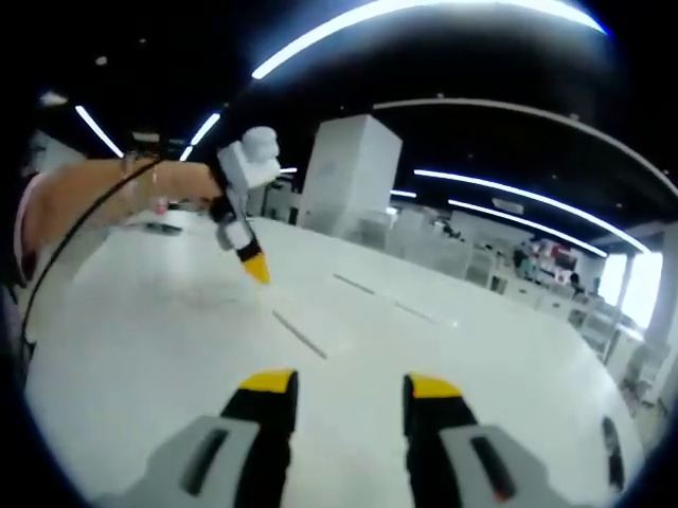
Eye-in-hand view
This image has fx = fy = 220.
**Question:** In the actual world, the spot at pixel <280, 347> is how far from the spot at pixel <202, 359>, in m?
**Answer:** The distance is about 0.081 m.

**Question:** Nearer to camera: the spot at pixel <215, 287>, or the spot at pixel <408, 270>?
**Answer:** I'd say the spot at pixel <215, 287>.

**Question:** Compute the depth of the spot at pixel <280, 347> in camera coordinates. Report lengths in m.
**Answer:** 0.210 m, roughly.

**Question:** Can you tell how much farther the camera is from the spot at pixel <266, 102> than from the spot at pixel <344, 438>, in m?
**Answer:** 2.727 m, approximately.

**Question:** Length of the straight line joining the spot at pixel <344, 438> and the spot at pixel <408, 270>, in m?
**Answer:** I get 0.676 m.

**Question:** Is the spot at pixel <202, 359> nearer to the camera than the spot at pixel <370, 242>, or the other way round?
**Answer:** The spot at pixel <202, 359> is closest.

